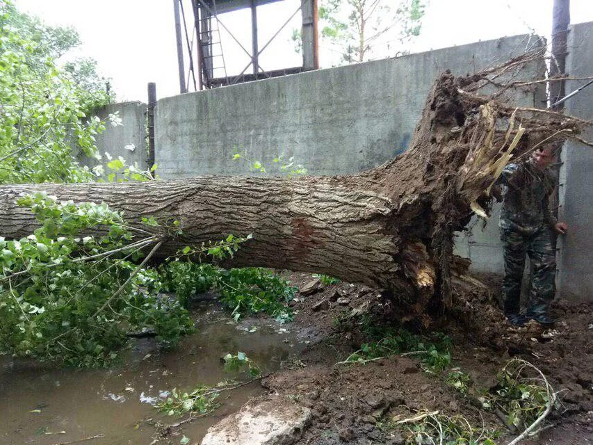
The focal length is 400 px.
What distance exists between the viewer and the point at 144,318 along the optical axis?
3173 mm

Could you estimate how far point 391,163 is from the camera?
10.3 feet

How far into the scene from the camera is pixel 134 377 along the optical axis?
2.90 meters

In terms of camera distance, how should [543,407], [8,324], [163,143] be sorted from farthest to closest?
[163,143]
[8,324]
[543,407]

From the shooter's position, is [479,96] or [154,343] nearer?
[479,96]

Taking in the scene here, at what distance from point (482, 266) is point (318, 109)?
279cm

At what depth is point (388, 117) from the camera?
4681 millimetres

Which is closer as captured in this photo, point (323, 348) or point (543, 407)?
point (543, 407)

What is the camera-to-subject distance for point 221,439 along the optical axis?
1984 millimetres

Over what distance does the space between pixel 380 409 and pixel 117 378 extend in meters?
1.88

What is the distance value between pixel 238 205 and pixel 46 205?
1316mm

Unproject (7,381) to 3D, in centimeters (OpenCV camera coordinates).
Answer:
(-210, 115, 289)

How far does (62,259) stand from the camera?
2608 millimetres

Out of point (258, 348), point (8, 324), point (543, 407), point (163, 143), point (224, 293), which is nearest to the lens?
point (543, 407)

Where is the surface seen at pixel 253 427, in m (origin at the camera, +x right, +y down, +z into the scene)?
(-0.22, 1.06, 2.07)

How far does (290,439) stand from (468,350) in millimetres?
1637

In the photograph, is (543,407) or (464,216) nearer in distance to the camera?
(543,407)

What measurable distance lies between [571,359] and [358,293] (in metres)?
1.87

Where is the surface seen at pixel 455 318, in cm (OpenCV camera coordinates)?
(125, 76, 313)

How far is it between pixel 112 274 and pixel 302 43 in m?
6.15

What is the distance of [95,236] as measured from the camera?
3.31 metres

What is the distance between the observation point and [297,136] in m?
5.49

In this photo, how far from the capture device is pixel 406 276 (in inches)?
110
